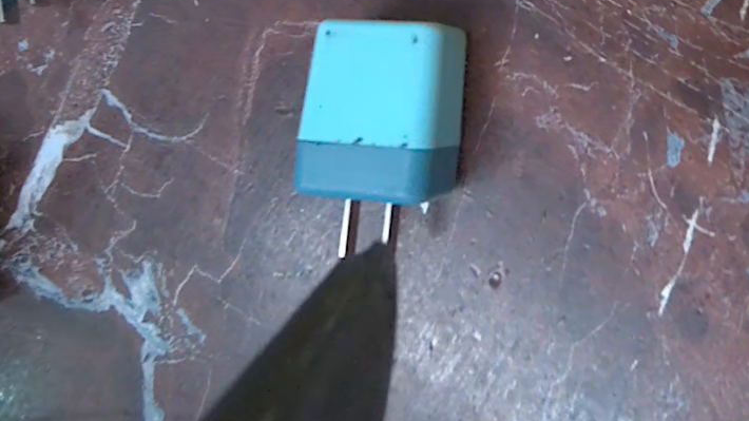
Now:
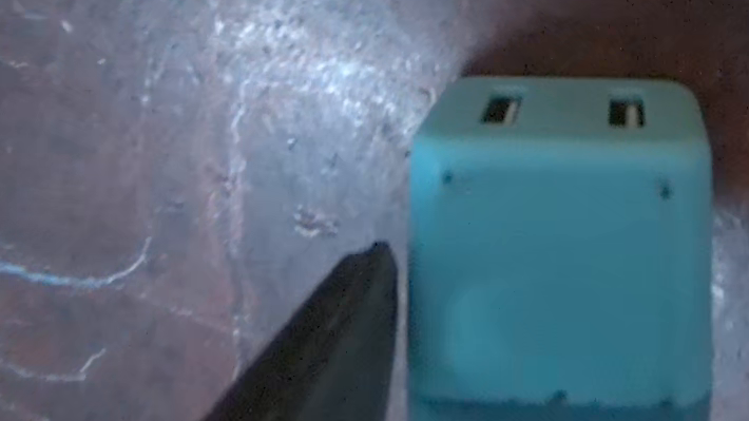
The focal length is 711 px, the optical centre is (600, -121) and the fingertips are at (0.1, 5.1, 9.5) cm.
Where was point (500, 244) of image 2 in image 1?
[344, 64]
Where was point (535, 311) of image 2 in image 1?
[353, 98]
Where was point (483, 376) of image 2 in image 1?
[326, 129]
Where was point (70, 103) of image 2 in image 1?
[187, 42]
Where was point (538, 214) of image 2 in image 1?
[362, 51]
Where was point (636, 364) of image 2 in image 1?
[394, 126]
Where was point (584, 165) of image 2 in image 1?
[385, 30]
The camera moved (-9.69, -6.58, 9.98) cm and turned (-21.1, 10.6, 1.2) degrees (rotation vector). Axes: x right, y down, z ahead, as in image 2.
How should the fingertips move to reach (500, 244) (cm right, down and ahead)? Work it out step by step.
Same point in image 1: (344, 64)
Lens distortion: small
Corrected for the turn = (344, 64) rotated by (21.1, -10.6, -1.2) degrees = (194, -191)
Shift in y = -191 - 244 = -435 px
Pixels from centre = -191 - (-121) = -70 px
Depth = (focal length * move down - pixels from centre * move ahead) / shift = (711 * (-6.58) - (-70) * 9.98) / (-435) = (-4678.38 - (-698.6)) / (-435) = -3979.78 / (-435) = 9.1 cm
Right of the camera ≈ -1.3 cm
Down from the camera ≈ 4.4 cm
From the fingertips = (right, down, depth) - fingertips = (-1.3, 4.4, 9.1) - (0.1, 5.1, 9.5) = (-1.4, -0.7, -0.4) cm
Between the fingers? yes
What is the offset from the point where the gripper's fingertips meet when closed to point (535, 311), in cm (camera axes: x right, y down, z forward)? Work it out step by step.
Same point in image 1: (353, 98)
Lens distortion: small
Corrected for the turn = (353, 98) rotated by (21.1, -10.6, -1.2) degrees = (211, -158)
Shift in y = -158 - 311 = -469 px
Pixels from centre = -158 - (-121) = -37 px
Depth = (focal length * move down - pixels from centre * move ahead) / shift = (711 * (-6.58) - (-37) * 9.98) / (-469) = (-4678.38 - (-369.26)) / (-469) = -4309.12 / (-469) = 9.2 cm
Right of the camera ≈ -0.8 cm
Down from the camera ≈ 5.2 cm
From the fingertips = (right, down, depth) - fingertips = (-0.8, 5.2, 9.2) - (0.1, 5.1, 9.5) = (-0.9, 0.1, -0.3) cm
Between the fingers? yes
